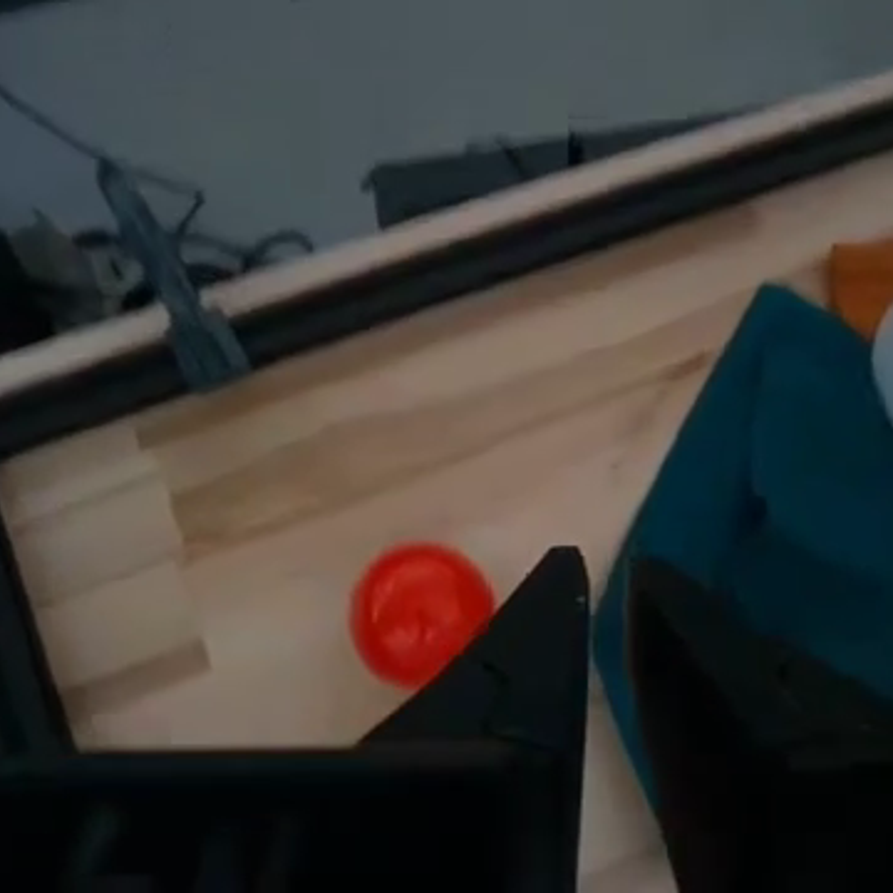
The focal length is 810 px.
What lateral correction lines the TCP up with the teal cloth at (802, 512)?
Answer:
right by 0.102 meters
Would the teal cloth remain out ahead of the end effector after it moves 0.4 meters forward? Return a boolean.
Answer:
false
